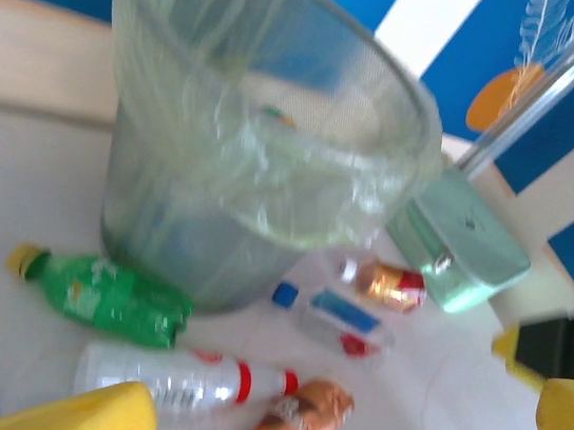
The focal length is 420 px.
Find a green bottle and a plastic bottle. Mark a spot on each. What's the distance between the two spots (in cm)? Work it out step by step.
Green bottle: pixel (99, 293), depth ≈ 35.7 cm
Plastic bottle: pixel (184, 379), depth ≈ 35.6 cm
Offset in the image plane ≈ 10.5 cm
Depth offset = 35.7 − 35.6 = 0.1 cm
Straight-line distance = √(offset in the image plane² + depth offset²) = √(10.5² + 0.1²) = 10.5 cm
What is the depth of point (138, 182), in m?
0.334
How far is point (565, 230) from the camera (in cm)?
76.8
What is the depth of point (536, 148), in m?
0.817
